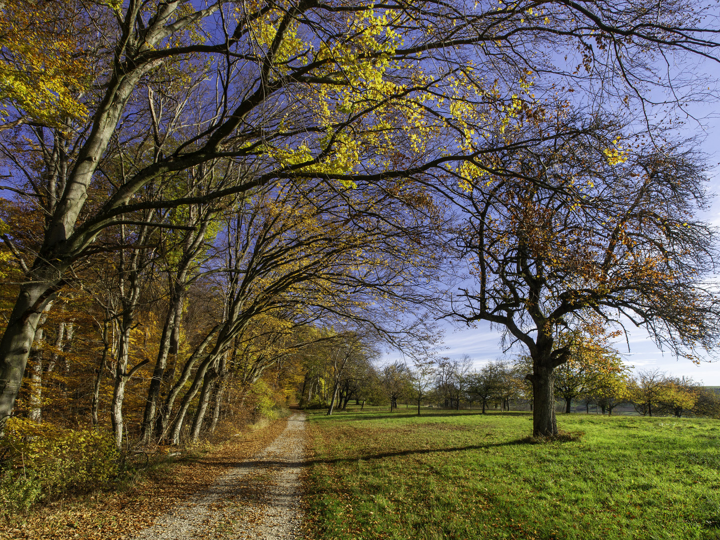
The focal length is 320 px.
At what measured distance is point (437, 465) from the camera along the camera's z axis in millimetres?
9313

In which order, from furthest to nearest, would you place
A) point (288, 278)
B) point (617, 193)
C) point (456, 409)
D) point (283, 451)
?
1. point (456, 409)
2. point (283, 451)
3. point (288, 278)
4. point (617, 193)

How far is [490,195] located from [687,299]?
906 cm

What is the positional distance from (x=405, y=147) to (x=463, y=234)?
2.08 m

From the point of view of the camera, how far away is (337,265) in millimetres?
10384

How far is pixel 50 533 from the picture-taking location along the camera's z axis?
460 centimetres

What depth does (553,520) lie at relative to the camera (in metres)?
5.45

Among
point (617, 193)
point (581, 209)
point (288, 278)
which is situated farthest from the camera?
point (288, 278)

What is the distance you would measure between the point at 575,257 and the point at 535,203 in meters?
2.19

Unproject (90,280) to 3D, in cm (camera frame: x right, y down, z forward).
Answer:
(-515, 21, 612)

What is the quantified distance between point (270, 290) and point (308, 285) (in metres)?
1.45

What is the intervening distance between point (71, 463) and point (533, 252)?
10.3 m

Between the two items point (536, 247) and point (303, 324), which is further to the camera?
point (303, 324)

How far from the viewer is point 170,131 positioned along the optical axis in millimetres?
9417

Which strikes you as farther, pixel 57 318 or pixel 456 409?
pixel 456 409

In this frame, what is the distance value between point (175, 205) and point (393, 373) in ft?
126

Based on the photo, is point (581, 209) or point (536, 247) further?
point (536, 247)

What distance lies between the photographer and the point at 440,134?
17.5 feet

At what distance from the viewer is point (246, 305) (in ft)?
53.0

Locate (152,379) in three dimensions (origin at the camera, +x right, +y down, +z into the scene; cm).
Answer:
(-665, 353, 1023)

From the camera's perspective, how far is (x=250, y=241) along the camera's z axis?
1324 centimetres

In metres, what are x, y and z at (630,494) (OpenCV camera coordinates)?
(5.39, 4.48, 6.24)

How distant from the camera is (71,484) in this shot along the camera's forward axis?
244 inches
